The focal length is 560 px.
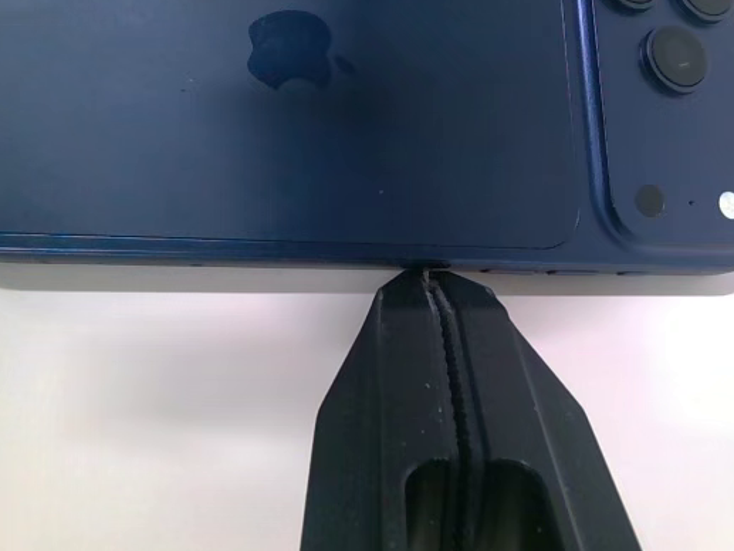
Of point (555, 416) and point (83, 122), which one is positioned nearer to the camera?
point (555, 416)

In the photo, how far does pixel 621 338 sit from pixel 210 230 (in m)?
0.081

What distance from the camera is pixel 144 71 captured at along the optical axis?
9.0 cm

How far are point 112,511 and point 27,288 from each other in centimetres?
3.9

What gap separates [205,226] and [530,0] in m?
0.076

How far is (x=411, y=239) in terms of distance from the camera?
3.61 inches

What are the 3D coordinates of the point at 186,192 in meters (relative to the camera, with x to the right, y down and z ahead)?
(-0.028, -0.013, 0.087)

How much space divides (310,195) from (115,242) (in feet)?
0.099

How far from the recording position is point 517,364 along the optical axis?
0.068 metres

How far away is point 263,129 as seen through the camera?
91mm

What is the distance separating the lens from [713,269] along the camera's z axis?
106 millimetres

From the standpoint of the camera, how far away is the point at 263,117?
9.2 centimetres

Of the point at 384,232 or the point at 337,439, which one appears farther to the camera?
the point at 384,232

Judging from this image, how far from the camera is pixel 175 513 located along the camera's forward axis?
8.7 cm

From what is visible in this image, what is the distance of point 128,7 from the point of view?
0.091 meters

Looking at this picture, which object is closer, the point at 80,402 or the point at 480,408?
the point at 480,408

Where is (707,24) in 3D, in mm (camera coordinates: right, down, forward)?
(71, -52, 112)

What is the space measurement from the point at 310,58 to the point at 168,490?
0.074 metres

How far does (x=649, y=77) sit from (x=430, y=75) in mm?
45

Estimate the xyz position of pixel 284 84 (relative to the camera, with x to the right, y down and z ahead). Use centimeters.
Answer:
(-1.4, -3.2, 9.4)

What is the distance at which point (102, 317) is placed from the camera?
0.308ft
